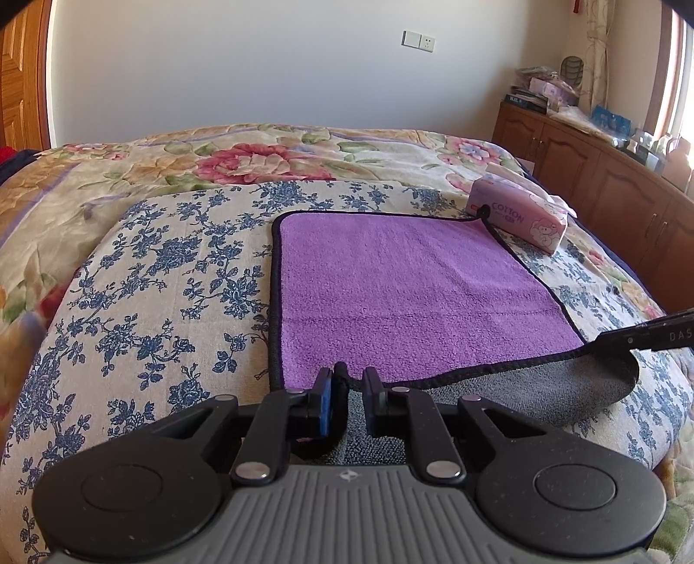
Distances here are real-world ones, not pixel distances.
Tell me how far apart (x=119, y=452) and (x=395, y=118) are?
172.5cm

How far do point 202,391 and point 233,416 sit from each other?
108mm

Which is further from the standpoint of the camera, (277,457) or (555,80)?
(555,80)

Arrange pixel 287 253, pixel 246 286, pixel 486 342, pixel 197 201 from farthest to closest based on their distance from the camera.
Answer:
pixel 197 201 > pixel 287 253 > pixel 246 286 > pixel 486 342

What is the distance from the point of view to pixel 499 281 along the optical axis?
308mm

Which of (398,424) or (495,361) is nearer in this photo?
(398,424)

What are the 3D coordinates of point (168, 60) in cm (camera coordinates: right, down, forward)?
(-82.9, -109.9, 98.5)

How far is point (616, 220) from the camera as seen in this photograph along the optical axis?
3.016 feet

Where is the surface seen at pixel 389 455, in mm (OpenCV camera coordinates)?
(18, 69, 132)

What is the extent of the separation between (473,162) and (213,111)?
1190mm

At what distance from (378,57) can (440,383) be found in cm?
159.3

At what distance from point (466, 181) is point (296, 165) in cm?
35.9

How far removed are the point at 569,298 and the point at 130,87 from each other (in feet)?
5.837

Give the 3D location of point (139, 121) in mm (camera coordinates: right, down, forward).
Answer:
(-1017, -866, 1135)

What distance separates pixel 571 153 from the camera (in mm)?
1082

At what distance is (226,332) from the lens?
0.214m

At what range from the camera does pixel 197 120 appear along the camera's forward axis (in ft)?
4.050

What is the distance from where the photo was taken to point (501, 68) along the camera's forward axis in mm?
1310

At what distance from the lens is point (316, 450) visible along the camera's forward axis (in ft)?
0.422

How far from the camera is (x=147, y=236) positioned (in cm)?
30.0

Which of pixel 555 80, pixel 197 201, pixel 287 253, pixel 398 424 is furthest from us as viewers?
pixel 555 80

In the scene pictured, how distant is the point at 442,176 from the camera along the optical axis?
2.081 feet

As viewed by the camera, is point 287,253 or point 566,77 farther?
point 566,77
